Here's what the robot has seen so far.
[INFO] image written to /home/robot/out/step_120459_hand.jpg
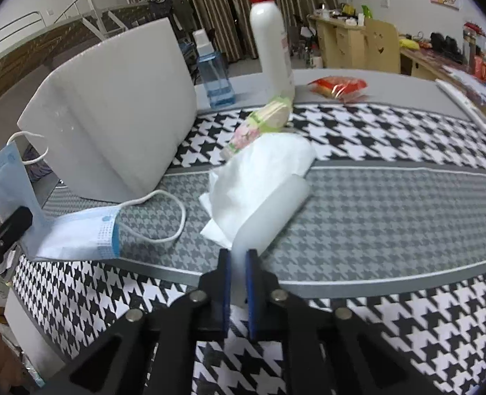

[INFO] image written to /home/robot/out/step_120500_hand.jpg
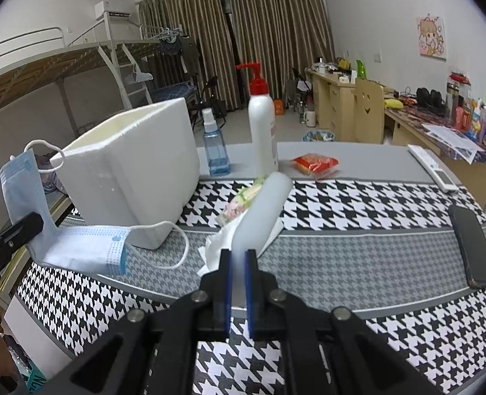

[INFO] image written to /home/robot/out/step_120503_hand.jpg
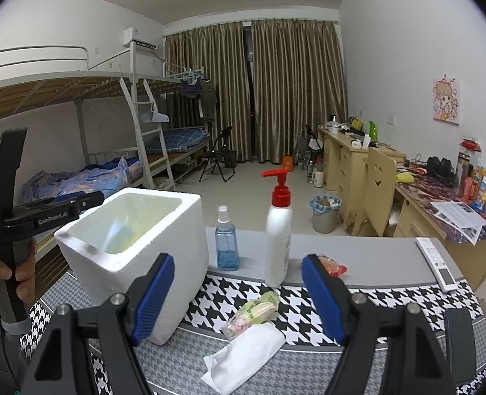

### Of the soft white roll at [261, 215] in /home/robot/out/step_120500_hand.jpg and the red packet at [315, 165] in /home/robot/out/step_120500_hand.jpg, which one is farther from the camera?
Looks like the red packet.

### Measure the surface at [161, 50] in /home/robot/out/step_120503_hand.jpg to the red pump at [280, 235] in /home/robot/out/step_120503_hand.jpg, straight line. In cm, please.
Straight line: 453.5 cm.

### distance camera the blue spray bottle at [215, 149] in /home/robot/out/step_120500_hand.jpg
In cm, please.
Roughly 37.7 cm from the viewpoint.

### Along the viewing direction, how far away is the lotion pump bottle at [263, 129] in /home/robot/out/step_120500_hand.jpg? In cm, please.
The depth is 30.7 cm.

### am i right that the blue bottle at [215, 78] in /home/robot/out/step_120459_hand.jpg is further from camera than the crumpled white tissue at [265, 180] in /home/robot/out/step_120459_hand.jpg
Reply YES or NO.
YES.

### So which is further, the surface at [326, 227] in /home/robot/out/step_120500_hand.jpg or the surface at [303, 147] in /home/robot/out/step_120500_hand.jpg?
I'd go with the surface at [303, 147] in /home/robot/out/step_120500_hand.jpg.

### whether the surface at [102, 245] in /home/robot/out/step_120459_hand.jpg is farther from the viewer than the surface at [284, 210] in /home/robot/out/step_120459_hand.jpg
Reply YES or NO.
NO.

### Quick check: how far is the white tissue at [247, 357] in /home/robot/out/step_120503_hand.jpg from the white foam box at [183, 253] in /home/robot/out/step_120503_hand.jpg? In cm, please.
16.7 cm

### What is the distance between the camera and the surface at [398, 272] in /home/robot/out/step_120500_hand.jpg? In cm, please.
18.6 cm.

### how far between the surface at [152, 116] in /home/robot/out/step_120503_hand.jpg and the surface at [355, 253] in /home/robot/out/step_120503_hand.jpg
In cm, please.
I get 208.4 cm.

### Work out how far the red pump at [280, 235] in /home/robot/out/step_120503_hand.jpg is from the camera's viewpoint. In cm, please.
Estimated at 29.6 cm.

